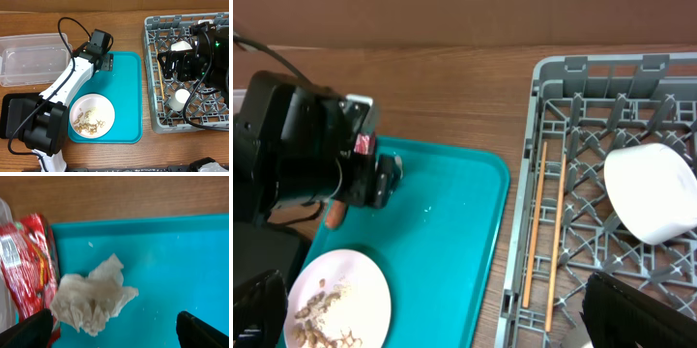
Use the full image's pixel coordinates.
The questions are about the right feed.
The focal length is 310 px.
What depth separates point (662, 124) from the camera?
0.471m

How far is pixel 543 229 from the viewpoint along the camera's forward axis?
45.5 centimetres

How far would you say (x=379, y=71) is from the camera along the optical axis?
67.3 centimetres

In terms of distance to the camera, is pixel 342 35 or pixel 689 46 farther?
pixel 342 35

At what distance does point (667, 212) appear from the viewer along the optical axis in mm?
342

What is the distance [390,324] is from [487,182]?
25.9 cm

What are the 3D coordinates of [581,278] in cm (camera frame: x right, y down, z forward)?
(15.0, 13.5, 42.3)

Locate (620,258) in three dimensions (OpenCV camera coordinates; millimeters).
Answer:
(191, 105, 409)

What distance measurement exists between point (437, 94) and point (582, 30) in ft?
0.901

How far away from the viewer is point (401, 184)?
0.541 meters

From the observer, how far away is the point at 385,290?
0.455 m

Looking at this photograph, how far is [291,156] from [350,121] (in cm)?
9.2

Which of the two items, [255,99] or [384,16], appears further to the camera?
[384,16]

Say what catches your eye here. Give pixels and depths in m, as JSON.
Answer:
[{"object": "chopsticks", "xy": [535, 222], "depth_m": 0.448}, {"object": "dish rack", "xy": [612, 66], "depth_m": 0.445}, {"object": "bowl", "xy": [655, 193], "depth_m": 0.345}]

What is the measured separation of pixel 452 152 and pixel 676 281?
1.139 feet

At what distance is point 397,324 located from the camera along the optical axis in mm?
450

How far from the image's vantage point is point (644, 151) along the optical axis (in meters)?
0.363

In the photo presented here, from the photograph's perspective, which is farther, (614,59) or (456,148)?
(456,148)
